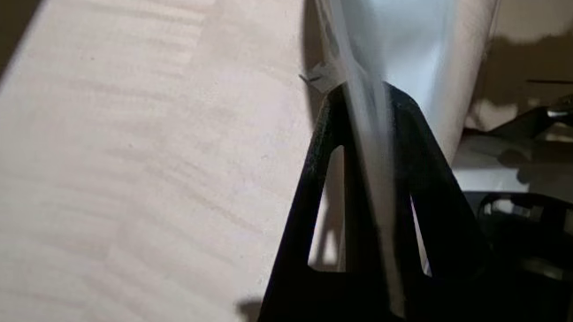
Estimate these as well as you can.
(1) Compare the depth of the surface at (513,43) and the surface at (25,170); which is closer to the camera?
(1) the surface at (25,170)
(2) the surface at (513,43)
Solution: (1) the surface at (25,170)
(2) Give me the depth of the pale wooden table @ (105,145).
(1) 53.3 cm
(2) 110.0 cm
(3) 226.9 cm
(4) 25.9 cm
Solution: (4) 25.9 cm
(3) Of the two, the surface at (34,110) and the surface at (514,203), which one is farther back?
(1) the surface at (34,110)
(2) the surface at (514,203)
Solution: (2) the surface at (514,203)
(4) Find out if the surface at (523,47) is farther than 64 cm from the camera
(1) No
(2) Yes
Solution: (2) Yes
(5) Give the depth of the surface at (535,52) relative to the camera.
(1) 51.8 cm
(2) 108.8 cm
(3) 228.5 cm
(4) 479.7 cm
Solution: (2) 108.8 cm
